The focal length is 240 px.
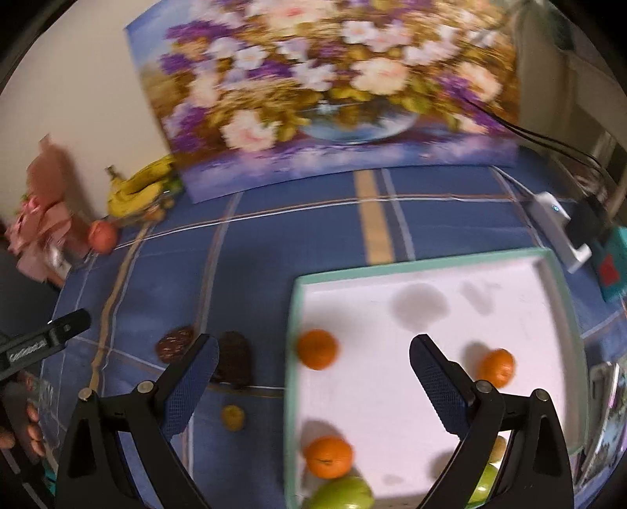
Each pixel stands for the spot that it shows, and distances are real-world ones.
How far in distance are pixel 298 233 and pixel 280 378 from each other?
170 millimetres

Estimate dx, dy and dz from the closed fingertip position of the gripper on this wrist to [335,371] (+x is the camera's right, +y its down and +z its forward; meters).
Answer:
(0.019, 0.056, 0.071)

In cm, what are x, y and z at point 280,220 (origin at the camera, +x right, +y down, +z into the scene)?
(-4.3, -6.5, 31.5)

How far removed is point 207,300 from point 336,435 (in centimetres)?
20.9

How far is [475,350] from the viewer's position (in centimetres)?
17.5

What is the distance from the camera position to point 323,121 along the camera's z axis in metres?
0.289

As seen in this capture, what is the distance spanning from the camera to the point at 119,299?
1.032ft

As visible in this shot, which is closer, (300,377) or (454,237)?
(300,377)

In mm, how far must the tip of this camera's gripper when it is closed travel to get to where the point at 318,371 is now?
93

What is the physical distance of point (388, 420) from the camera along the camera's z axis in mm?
166

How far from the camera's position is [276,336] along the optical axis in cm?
23.2

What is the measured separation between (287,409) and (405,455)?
0.360 ft

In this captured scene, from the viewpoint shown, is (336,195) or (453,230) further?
(336,195)

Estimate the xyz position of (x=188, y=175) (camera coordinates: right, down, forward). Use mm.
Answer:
(-216, -162, 356)

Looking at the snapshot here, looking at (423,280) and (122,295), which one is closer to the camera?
(423,280)

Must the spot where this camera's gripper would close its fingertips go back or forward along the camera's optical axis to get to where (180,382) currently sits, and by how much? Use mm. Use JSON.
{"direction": "back", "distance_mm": 61}

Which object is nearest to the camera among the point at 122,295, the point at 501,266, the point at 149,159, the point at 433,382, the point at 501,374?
the point at 433,382

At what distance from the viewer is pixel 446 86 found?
221mm

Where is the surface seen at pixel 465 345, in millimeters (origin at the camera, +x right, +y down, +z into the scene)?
(141, 71, 180)

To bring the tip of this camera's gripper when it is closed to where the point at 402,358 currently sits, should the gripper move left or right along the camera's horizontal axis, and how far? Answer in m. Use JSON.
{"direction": "right", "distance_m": 0.078}

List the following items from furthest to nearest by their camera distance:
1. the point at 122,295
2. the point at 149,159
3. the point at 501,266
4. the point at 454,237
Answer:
1. the point at 149,159
2. the point at 122,295
3. the point at 454,237
4. the point at 501,266

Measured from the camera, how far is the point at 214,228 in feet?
1.115

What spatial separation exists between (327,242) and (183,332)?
198mm

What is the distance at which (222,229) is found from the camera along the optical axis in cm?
33.3

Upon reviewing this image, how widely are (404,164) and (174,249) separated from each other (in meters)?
0.383

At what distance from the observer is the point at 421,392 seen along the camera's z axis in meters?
0.171

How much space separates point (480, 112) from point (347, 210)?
0.885 ft
